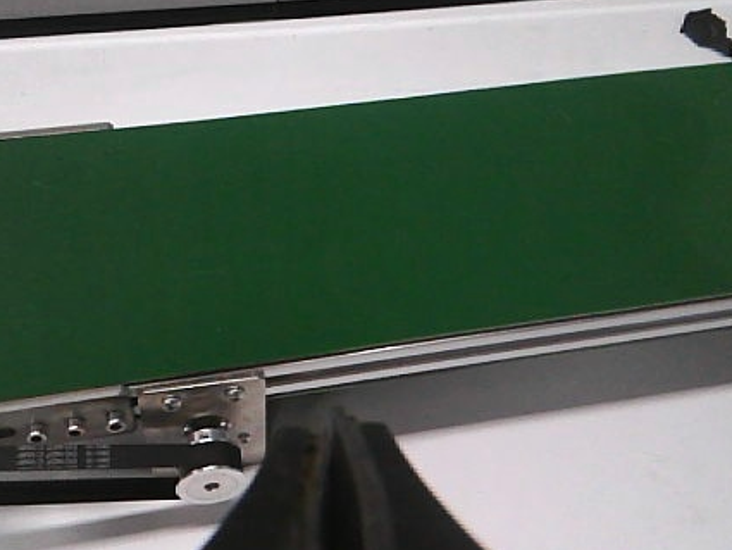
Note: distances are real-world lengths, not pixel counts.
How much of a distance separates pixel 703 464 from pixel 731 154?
14.8cm

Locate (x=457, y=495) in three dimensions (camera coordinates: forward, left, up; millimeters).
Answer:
(370, -40, -96)

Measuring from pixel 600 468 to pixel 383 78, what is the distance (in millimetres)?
291

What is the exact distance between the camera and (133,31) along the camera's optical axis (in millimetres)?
574

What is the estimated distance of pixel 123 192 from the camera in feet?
1.25

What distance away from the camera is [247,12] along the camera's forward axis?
23.23 inches

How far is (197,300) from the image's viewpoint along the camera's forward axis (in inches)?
13.50

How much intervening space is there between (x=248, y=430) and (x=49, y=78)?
31.1cm

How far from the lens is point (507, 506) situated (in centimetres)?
36.8

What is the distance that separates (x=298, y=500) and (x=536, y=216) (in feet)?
1.00

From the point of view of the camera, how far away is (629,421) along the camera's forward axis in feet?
1.31

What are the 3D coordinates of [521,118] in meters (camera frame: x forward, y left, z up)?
(0.428, -0.077, 0.078)

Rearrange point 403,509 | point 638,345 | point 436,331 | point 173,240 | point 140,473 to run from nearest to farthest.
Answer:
point 403,509, point 140,473, point 436,331, point 173,240, point 638,345

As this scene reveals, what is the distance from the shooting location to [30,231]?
362 millimetres

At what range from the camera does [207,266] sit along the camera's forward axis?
1.164 feet

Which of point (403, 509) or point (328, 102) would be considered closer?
point (403, 509)

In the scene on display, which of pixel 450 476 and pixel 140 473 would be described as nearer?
pixel 140 473

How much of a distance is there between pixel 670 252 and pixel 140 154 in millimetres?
244

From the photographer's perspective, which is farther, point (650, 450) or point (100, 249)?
point (650, 450)

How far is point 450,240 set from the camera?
14.66 inches

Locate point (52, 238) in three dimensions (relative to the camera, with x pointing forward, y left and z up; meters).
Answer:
(0.360, 0.135, 0.016)

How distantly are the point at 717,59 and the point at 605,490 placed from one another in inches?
13.45

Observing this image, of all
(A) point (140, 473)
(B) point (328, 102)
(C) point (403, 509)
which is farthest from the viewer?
(B) point (328, 102)
